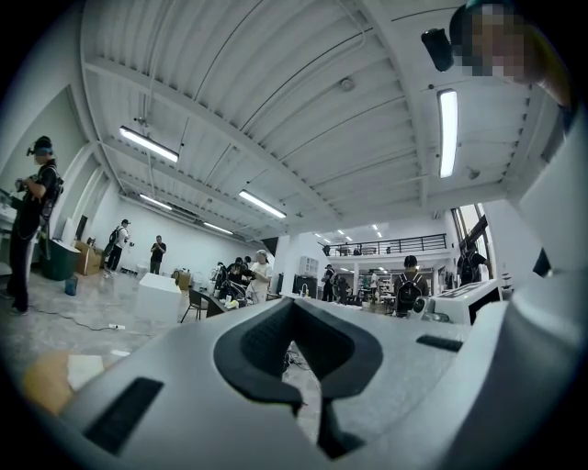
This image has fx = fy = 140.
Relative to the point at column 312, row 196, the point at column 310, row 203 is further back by 0.51 m.
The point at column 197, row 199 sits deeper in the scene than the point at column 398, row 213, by 1.11 m.
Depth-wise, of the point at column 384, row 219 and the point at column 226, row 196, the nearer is the point at column 384, row 219.
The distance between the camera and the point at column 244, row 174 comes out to 2.43 m.
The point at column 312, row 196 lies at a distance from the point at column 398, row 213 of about 1.84 m.
